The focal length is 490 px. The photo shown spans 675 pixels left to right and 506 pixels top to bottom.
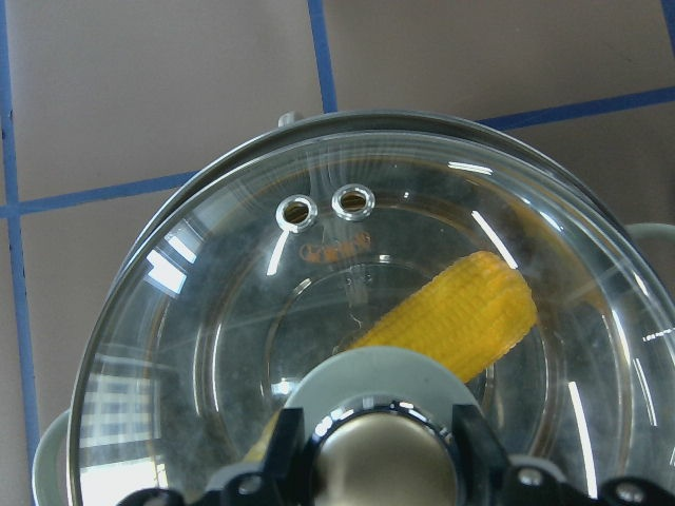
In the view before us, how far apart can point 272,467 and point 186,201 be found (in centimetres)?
12.3

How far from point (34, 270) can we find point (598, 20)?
43.1 cm

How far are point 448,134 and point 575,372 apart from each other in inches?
4.94

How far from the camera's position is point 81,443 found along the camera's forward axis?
0.20 metres

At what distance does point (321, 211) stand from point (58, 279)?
0.759 feet

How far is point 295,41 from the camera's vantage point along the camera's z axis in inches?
13.64

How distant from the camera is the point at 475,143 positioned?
19.6 cm

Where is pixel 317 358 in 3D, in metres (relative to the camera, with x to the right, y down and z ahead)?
(-0.013, 0.055, 0.247)

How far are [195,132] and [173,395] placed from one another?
0.645 ft

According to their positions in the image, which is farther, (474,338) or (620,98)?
(620,98)

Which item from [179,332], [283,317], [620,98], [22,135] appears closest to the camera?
[179,332]

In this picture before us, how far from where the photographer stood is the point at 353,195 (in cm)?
22.2

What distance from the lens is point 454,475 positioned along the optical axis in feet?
0.42

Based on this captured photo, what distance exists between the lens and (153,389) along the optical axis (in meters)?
0.22

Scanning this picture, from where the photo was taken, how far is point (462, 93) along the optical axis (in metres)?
0.33

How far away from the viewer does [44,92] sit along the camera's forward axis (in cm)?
36.1

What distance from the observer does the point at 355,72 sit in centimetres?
34.1

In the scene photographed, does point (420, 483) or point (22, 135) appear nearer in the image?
point (420, 483)

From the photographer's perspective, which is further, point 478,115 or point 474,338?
point 478,115

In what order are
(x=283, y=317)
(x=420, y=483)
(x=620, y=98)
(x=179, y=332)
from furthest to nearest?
(x=620, y=98) > (x=283, y=317) > (x=179, y=332) > (x=420, y=483)

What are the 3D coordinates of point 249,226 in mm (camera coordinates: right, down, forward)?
(-43, -11, 220)

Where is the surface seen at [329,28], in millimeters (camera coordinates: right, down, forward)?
(-10, -157, 345)
